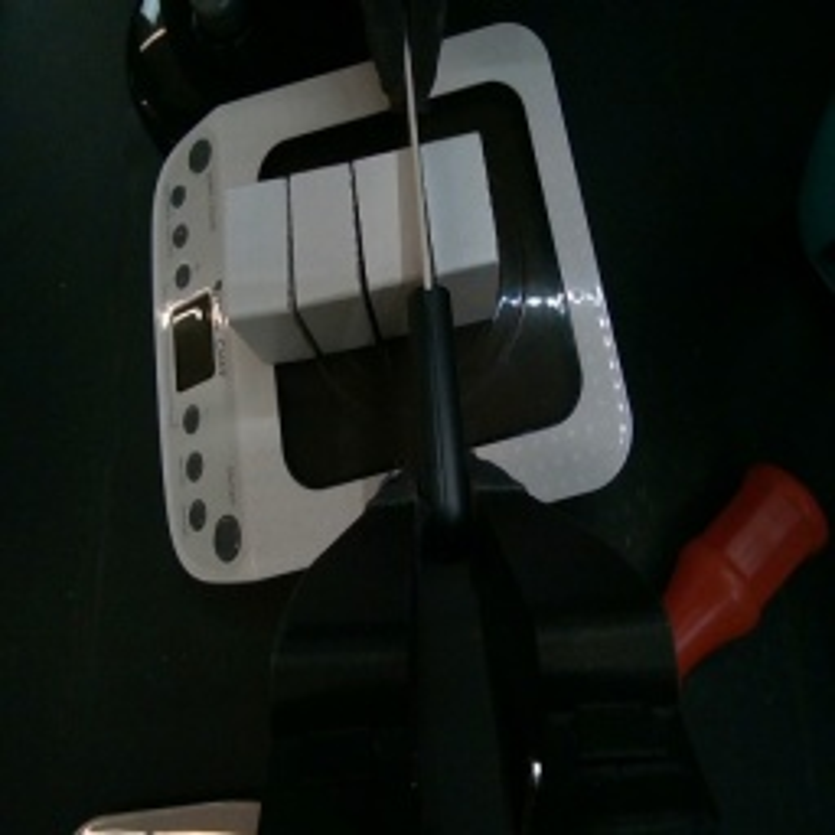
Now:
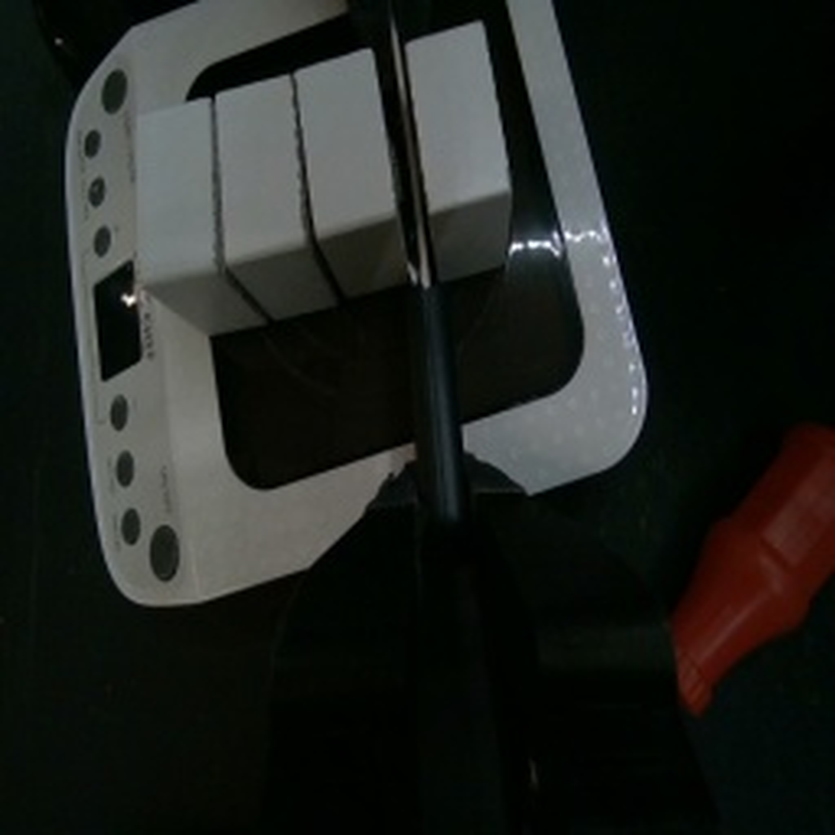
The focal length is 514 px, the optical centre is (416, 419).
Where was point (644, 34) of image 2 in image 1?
[635, 139]
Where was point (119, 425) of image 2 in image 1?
[190, 429]
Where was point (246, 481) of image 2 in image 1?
[300, 482]
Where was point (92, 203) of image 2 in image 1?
[176, 245]
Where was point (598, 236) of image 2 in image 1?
[595, 300]
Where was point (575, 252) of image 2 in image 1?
[576, 312]
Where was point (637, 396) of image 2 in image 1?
[624, 431]
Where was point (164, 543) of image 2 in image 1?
[227, 529]
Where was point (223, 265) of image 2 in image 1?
[294, 308]
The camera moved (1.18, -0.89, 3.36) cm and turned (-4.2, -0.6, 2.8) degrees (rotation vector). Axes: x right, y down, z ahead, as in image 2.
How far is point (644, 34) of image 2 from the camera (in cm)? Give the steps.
Same point in image 1: (635, 139)
Lens distortion: small, but non-square pixels can throw off triangulation
Estimated depth ~ 19.8 cm
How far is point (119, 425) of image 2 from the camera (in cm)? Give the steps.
Same point in image 1: (190, 429)
Lens distortion: small
Without the rotation = (190, 429) rotated by (4.2, 0.6, -2.8) degrees = (196, 402)
Shift in x = 196 - 119 = 77 px
Pixels from centre = 196 - 416 = -220 px
Depth = (focal length * move right - pixels from centre * move ahead) / shift = (514 * 1.18 - (-220) * 3.36) / 77 = (606.52 - (-739.2)) / 77 = 1345.72 / 77 = 17.5 cm
